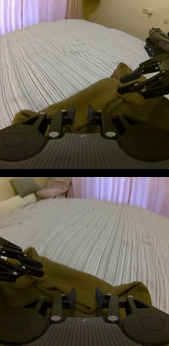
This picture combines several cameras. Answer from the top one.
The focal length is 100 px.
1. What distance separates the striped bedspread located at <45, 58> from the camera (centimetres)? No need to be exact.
31 centimetres
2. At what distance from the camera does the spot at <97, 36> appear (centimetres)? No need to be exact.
55 centimetres
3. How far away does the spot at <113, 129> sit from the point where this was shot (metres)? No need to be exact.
0.07 metres
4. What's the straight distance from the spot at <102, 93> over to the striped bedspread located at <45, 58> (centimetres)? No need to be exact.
23 centimetres
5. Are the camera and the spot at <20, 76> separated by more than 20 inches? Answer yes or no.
no
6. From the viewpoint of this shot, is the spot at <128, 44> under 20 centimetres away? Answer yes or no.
no
